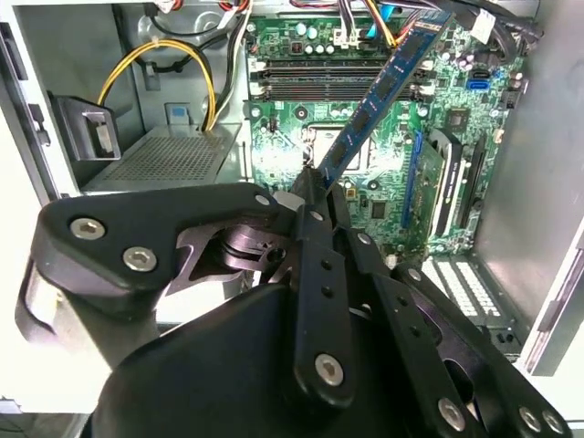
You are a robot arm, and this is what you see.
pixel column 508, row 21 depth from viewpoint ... 246mm
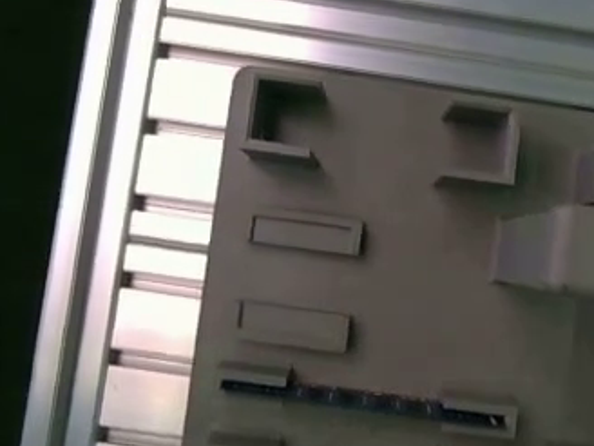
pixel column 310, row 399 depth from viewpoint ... 348mm
